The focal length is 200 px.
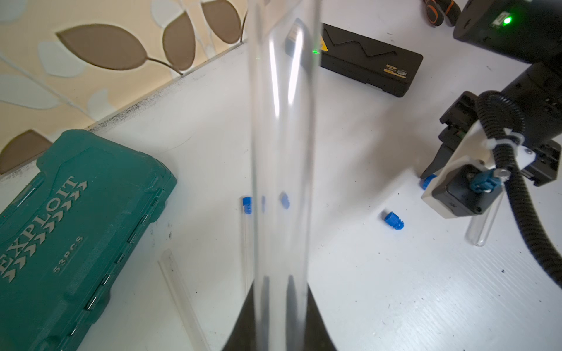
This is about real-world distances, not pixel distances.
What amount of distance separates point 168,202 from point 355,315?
0.290 meters

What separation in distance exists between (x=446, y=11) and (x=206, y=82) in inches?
21.38

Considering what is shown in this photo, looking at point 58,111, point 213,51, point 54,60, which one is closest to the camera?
point 54,60

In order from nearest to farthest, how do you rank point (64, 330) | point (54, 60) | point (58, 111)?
point (64, 330)
point (54, 60)
point (58, 111)

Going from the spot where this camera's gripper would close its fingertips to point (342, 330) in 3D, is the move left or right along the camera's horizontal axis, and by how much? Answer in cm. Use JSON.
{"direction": "right", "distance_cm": 7.0}

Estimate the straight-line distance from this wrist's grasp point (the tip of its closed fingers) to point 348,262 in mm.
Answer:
184

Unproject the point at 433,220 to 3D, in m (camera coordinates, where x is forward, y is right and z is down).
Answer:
(0.263, 0.205, 0.057)

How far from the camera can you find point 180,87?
1.323 ft

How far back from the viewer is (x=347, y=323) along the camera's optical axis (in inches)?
8.81

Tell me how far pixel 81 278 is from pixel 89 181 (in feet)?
0.374

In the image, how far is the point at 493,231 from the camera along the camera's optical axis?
25.3 cm

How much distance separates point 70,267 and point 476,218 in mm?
498

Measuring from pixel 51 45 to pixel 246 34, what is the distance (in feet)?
1.124

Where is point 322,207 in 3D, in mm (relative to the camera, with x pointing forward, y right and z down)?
(280, 59, 43)

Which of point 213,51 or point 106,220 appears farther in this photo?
point 213,51

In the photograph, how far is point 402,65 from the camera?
35.1cm

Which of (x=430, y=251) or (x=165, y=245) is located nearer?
(x=430, y=251)

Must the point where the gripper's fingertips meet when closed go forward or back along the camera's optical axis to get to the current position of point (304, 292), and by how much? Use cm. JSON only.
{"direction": "back", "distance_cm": 1.8}

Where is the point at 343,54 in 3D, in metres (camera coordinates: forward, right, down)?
(0.372, 0.119, -0.215)

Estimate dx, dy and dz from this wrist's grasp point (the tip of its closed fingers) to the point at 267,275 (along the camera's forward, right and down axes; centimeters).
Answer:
(12.8, -1.5, 5.6)

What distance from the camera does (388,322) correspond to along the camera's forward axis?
222mm

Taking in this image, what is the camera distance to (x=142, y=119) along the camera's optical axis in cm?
37.2

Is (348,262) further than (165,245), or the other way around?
(165,245)

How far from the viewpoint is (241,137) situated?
0.340 meters

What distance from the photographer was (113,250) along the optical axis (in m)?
0.234

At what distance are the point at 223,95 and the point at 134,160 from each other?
19.5 centimetres

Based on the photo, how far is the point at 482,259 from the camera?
0.791 feet
